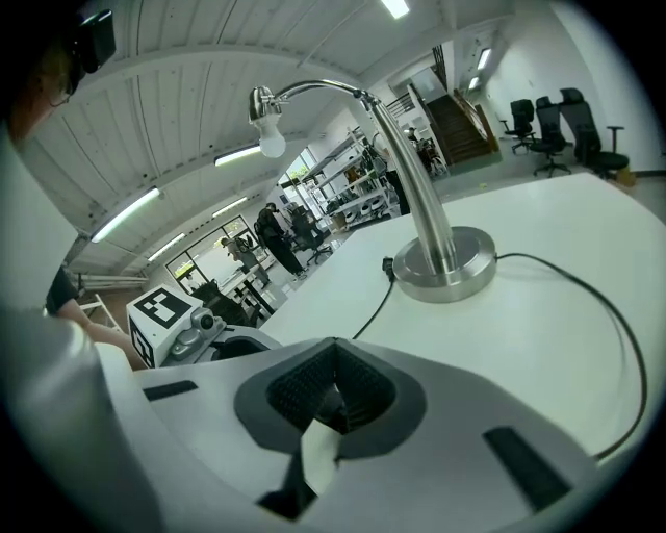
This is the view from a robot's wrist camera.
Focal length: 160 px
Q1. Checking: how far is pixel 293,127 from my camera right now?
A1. 2.80 metres.

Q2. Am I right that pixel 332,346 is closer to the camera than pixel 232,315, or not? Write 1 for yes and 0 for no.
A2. 1

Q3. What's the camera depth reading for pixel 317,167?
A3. 3.46 metres.

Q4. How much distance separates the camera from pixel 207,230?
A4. 3.81 metres.

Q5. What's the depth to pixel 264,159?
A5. 3.21 metres.

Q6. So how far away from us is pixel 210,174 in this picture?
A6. 2.35 metres.

